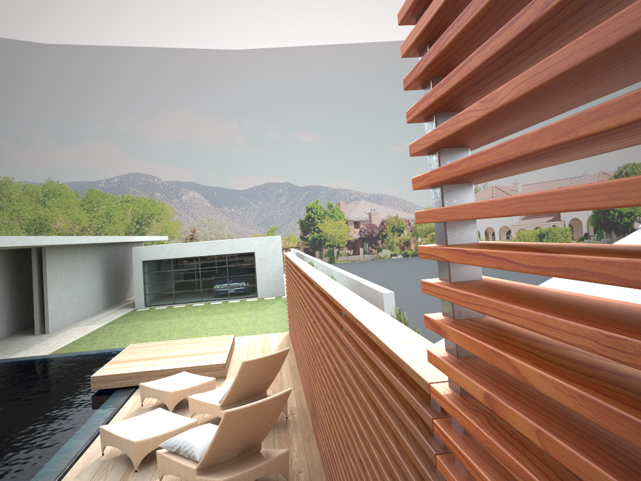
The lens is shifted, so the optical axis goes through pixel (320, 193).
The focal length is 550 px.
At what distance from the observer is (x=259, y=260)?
2576cm

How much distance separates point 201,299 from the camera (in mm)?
25476

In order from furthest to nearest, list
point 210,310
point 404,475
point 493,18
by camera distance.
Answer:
point 210,310
point 404,475
point 493,18

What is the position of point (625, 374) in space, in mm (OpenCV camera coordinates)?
(415, 245, 753)

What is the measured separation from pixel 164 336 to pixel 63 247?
22.6 feet

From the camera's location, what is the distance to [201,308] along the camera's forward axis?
76.2 feet

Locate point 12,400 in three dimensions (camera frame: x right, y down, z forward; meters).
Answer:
(-4.57, 3.06, 8.20)

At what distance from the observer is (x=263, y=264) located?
25.8 metres

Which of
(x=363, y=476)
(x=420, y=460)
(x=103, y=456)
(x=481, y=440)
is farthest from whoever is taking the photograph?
(x=103, y=456)

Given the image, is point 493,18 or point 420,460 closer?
point 493,18

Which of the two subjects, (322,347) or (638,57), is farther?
(322,347)

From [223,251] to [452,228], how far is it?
24929 mm

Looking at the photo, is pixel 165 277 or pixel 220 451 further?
pixel 165 277

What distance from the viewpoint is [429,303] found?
75.6 feet

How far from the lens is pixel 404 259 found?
5382 cm

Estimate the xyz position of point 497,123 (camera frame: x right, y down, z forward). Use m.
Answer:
(0.32, -0.13, 1.01)

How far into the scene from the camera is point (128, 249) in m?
30.6

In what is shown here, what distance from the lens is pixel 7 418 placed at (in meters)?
7.34

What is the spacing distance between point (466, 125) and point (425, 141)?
0.26 m

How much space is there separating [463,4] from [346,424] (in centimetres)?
260

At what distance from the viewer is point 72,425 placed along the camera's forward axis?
22.4 ft

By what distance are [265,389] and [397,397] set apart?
5.14 metres

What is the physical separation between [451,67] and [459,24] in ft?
0.76
